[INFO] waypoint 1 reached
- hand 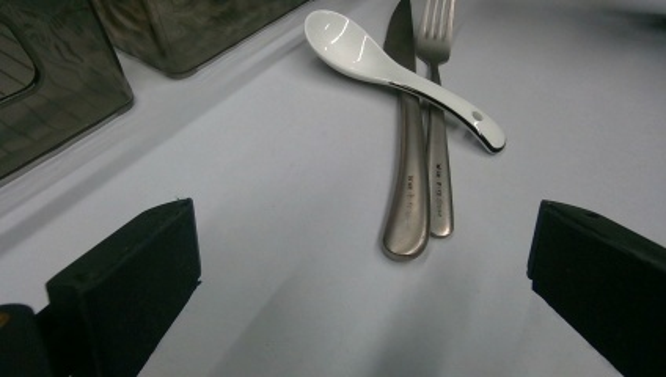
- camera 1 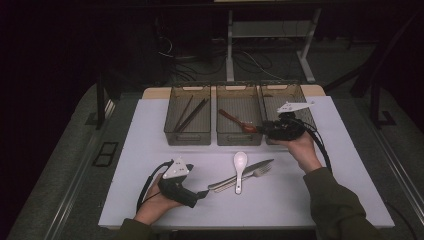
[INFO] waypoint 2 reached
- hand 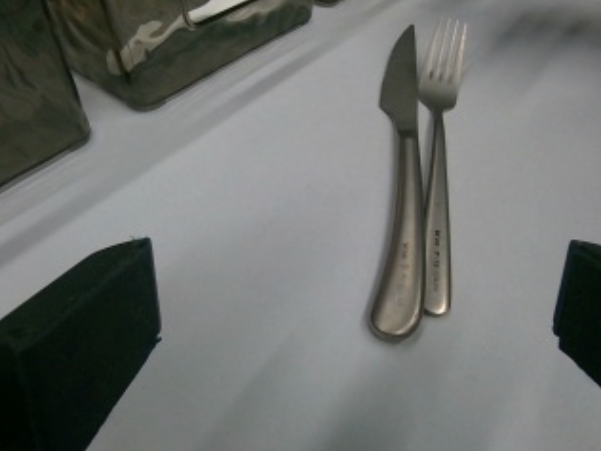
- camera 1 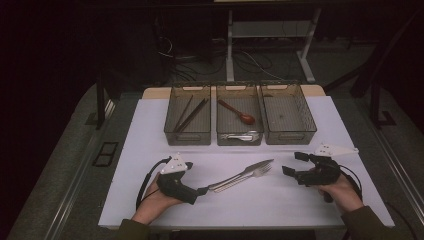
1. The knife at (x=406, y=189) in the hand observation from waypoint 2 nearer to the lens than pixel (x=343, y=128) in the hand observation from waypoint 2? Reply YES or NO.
YES
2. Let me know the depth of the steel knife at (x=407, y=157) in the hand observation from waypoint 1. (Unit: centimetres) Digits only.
16
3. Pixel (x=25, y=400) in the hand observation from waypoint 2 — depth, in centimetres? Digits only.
6
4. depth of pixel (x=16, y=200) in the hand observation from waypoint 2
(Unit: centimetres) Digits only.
17
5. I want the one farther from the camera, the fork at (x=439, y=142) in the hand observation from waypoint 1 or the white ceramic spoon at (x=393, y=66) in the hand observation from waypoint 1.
white ceramic spoon
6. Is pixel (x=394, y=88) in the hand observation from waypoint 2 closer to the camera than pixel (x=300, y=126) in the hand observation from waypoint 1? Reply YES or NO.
NO
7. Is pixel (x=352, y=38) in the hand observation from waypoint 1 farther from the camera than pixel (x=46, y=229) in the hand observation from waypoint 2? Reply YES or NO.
YES
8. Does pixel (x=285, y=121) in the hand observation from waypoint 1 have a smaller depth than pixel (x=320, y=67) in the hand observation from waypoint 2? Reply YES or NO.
YES
